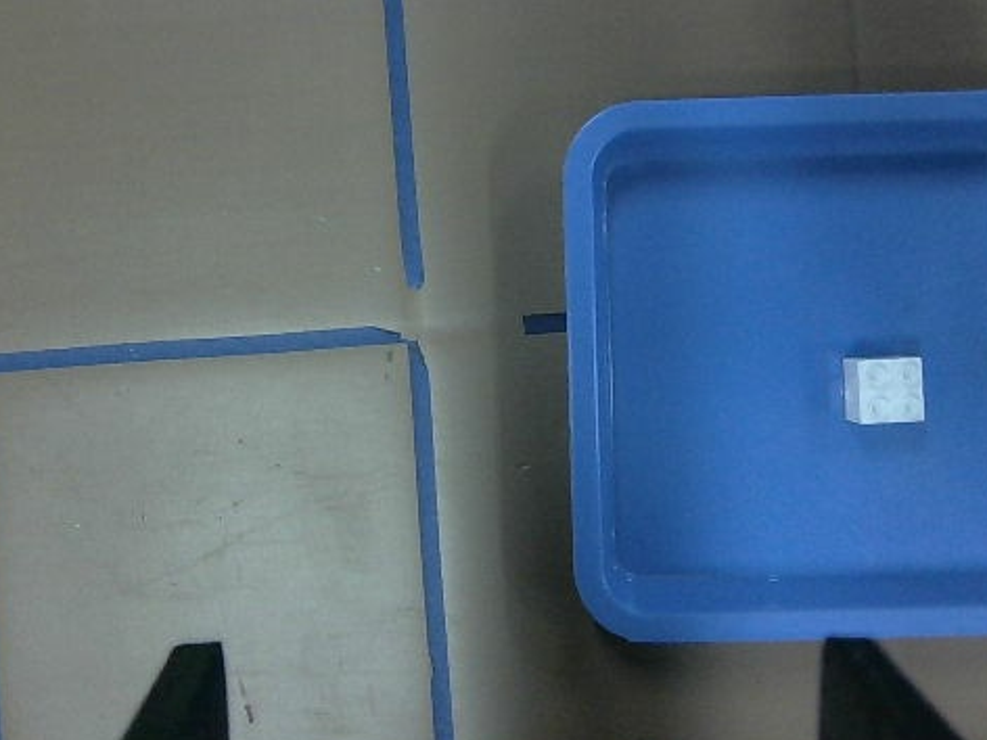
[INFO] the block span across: 1.4 inches.
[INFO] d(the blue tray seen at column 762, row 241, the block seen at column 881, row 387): 3.7 inches.
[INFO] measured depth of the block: 19.0 inches.
